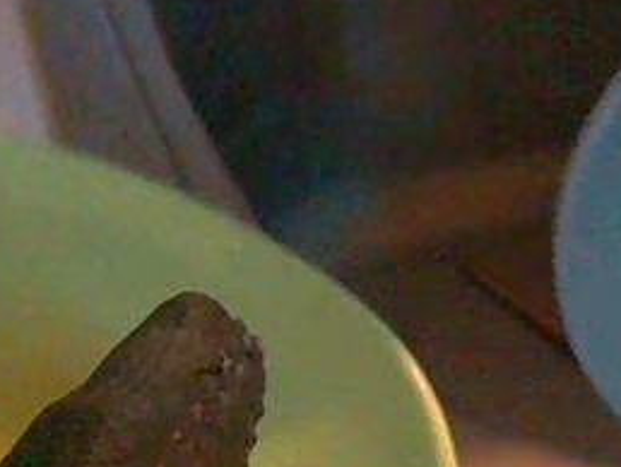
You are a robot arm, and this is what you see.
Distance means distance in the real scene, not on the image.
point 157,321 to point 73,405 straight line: 17 mm
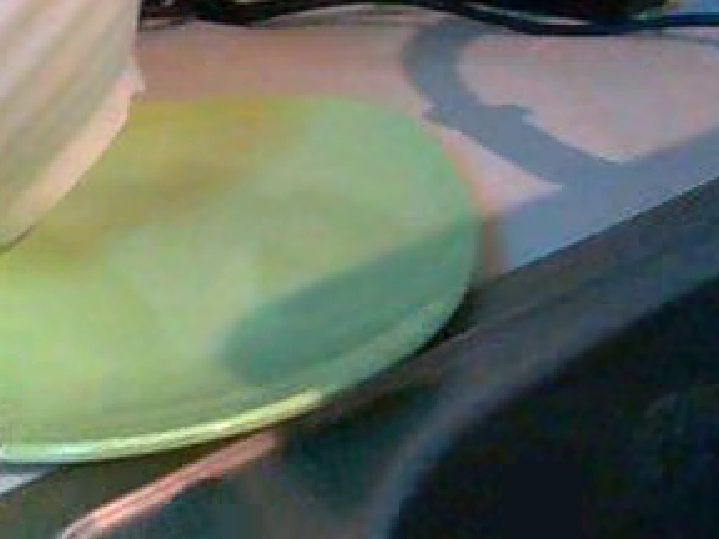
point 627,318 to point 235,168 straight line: 143 mm
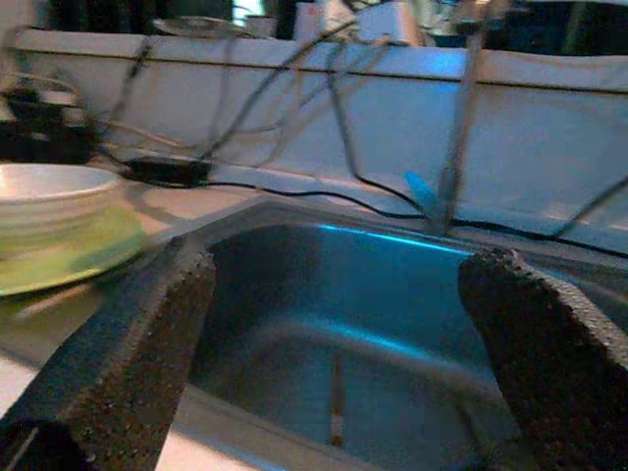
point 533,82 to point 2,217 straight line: 555 mm
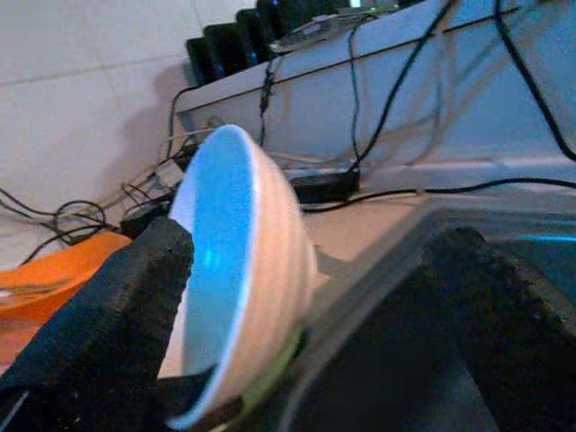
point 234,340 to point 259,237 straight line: 44 mm
